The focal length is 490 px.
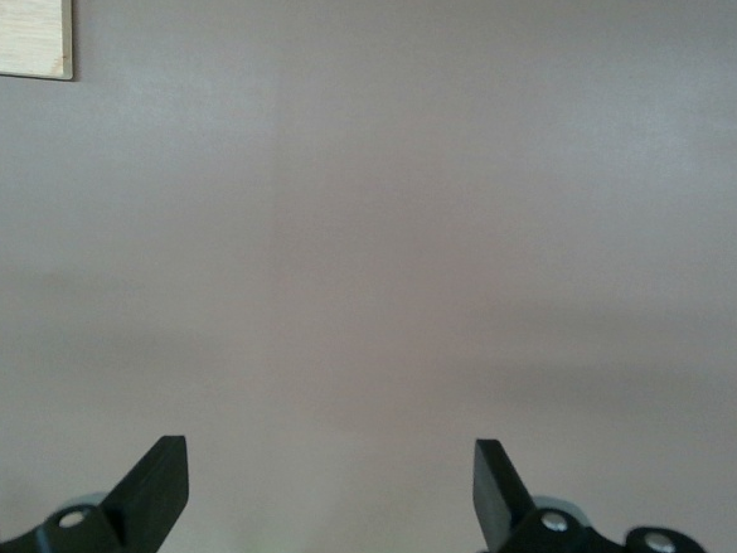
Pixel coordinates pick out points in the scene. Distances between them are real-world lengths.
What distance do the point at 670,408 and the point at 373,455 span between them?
37.0cm

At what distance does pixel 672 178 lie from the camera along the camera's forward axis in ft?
1.775

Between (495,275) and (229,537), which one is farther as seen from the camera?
(229,537)

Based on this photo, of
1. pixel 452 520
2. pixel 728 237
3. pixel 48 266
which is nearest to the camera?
pixel 728 237

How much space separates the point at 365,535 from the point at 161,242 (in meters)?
0.458

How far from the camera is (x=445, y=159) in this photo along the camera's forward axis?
1.797 ft

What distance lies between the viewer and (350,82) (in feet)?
1.758

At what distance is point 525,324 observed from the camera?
580 mm

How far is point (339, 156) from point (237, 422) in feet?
1.162

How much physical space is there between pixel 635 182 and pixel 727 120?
4.51 inches

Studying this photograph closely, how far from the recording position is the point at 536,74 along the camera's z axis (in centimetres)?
52.6

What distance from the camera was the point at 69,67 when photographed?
0.541 metres

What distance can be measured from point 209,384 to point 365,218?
0.938ft

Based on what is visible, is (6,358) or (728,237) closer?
(728,237)

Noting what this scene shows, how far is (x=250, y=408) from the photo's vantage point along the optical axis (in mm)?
615

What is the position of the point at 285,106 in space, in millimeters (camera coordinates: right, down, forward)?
(-93, -191, 543)

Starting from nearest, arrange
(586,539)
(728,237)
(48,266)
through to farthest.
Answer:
(586,539) < (728,237) < (48,266)

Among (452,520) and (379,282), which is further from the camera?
(452,520)

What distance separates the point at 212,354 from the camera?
60.3 cm

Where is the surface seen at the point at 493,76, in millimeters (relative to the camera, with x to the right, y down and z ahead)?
(136, -219, 528)

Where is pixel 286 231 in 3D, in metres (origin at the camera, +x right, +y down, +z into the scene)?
(-0.096, -0.053, 0.570)

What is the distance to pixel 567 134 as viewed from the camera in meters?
0.537

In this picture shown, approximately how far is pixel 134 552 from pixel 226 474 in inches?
22.28
